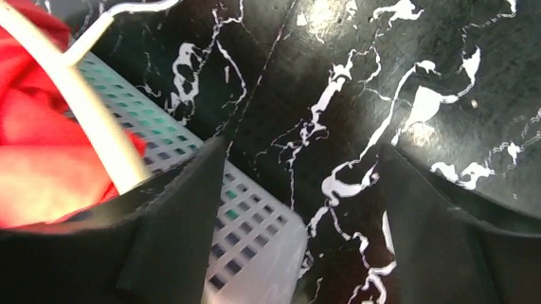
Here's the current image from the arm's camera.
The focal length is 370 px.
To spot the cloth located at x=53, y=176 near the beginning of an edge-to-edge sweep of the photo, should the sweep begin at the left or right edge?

left

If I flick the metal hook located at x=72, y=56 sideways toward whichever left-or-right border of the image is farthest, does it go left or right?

right

